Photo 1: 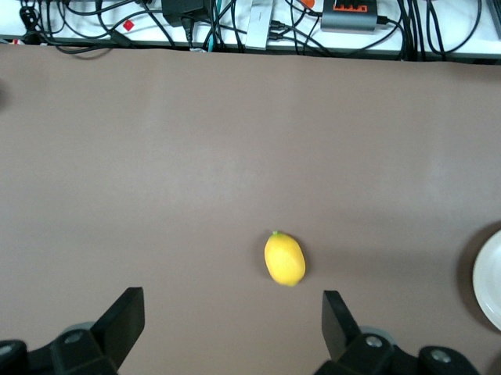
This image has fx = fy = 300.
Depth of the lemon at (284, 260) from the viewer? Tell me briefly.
Around 48.6 cm.
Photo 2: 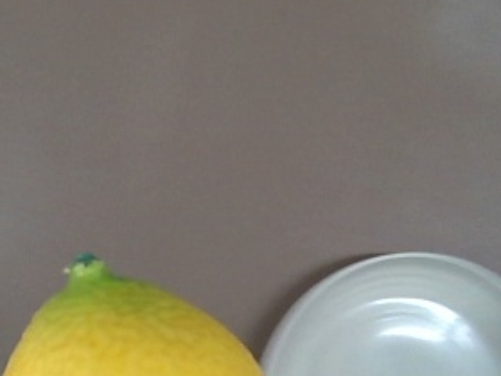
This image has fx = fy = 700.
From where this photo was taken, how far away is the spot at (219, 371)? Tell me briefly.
It's 14.3 cm away.
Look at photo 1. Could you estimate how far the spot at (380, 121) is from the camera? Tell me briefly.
It's 53.2 cm away.
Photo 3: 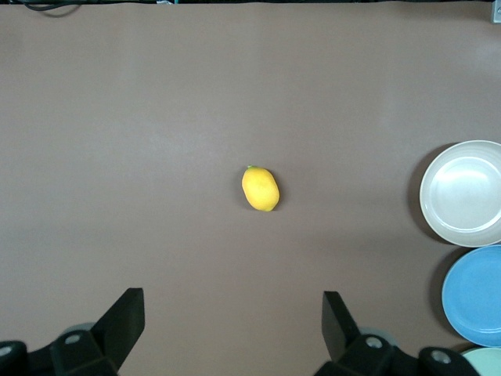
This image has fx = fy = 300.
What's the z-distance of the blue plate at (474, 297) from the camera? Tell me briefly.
About 58.5 cm from the camera.
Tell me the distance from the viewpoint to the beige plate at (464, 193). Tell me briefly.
Roughly 57.1 cm.
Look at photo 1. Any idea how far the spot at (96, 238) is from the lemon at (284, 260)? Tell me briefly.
Best guess: 36.6 cm.
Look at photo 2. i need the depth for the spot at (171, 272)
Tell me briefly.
About 45.3 cm from the camera.
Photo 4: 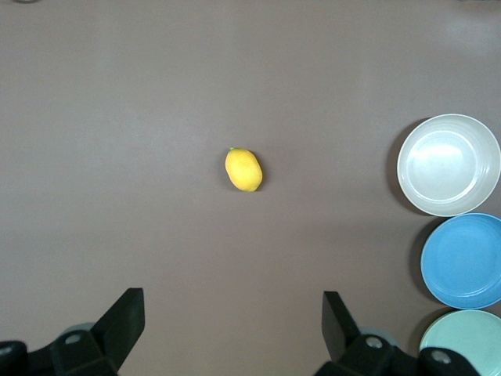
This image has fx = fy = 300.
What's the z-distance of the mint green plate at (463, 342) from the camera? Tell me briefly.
62.5 cm, roughly.
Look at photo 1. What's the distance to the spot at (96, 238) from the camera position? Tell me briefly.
I'd say 58.2 cm.
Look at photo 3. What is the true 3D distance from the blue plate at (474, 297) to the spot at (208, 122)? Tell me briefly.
Around 62.3 cm, point to point.
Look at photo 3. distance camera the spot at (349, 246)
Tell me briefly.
It's roughly 60.1 cm from the lens.
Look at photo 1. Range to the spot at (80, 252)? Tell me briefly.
The spot at (80, 252) sits about 58.5 cm away.
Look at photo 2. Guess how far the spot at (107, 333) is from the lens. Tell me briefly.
Its depth is about 14.6 cm.
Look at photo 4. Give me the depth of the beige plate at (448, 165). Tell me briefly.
Its depth is about 59.6 cm.
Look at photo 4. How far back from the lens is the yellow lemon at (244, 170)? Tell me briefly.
Around 55.6 cm.
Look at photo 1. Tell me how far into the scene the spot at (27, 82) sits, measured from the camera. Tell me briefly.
Approximately 60.7 cm.
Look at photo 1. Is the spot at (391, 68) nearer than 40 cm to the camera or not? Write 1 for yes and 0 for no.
0
